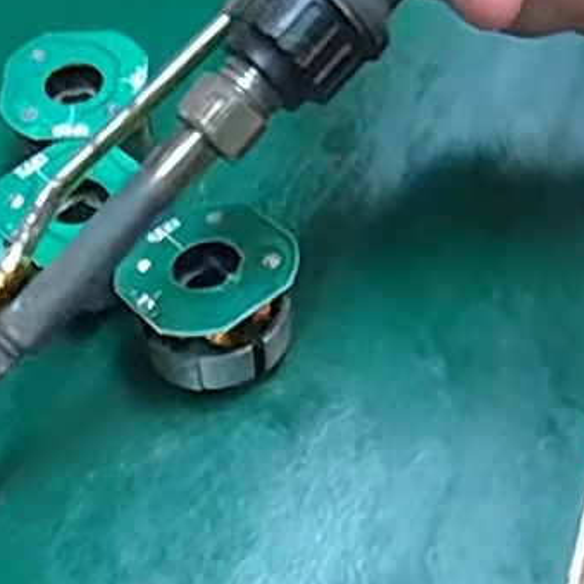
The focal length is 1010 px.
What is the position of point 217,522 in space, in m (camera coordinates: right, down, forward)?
(-0.013, 0.040, 0.175)

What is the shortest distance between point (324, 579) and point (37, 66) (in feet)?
0.40

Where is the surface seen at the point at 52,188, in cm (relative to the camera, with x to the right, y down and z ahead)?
(-3.9, -1.7, 16.1)

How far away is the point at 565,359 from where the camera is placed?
7.54 inches

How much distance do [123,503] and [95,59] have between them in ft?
0.31

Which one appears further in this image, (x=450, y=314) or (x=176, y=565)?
(x=450, y=314)

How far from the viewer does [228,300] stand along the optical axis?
172 mm

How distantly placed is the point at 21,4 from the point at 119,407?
0.410ft

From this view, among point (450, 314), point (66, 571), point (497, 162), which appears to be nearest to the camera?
point (66, 571)

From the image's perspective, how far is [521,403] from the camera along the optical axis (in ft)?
0.61

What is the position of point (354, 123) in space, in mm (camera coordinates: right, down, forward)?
(14, -38, 229)

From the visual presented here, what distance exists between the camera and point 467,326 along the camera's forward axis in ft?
0.65

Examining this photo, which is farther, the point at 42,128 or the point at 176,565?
the point at 42,128

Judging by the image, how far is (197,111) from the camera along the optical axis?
0.15m

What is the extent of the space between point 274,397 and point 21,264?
56mm

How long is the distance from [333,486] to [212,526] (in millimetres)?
22

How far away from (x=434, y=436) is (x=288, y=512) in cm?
3.0

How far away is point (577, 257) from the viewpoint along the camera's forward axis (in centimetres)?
20.7

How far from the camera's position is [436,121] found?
0.23m

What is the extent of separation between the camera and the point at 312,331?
197 mm

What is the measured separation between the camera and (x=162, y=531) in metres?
0.17

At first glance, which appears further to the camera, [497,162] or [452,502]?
[497,162]

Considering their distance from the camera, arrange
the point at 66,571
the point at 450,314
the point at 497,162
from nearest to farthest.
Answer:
the point at 66,571
the point at 450,314
the point at 497,162
